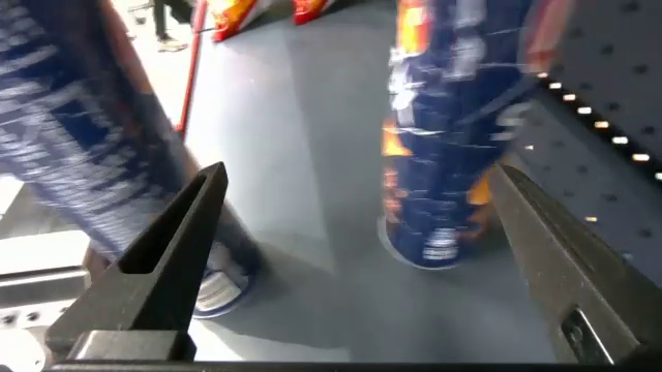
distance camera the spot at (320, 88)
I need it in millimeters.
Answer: Somewhere near 385 millimeters.
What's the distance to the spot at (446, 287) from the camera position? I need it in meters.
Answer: That's 0.219 meters.
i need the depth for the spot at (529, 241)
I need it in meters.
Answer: 0.098 meters or so.
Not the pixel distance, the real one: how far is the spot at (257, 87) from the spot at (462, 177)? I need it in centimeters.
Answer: It's about 30.8 centimeters.
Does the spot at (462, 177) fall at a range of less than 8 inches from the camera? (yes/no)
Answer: yes
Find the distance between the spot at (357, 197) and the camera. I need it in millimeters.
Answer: I'd say 276 millimeters.
